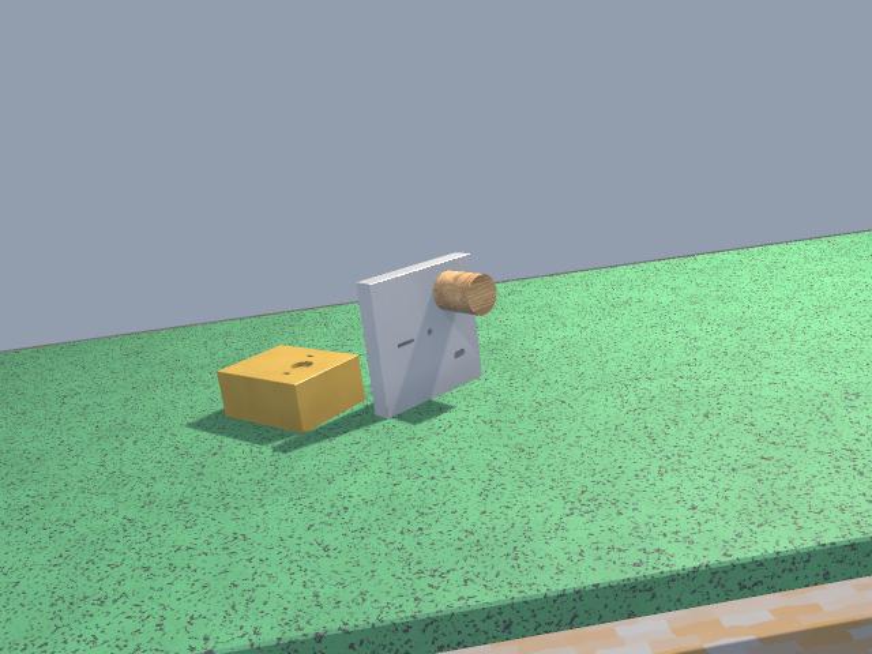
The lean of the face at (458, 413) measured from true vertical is 90°.
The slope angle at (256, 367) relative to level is 0°.
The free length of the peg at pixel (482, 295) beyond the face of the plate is 2 inches.
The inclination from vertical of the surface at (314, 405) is 0°.
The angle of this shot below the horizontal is 16°.
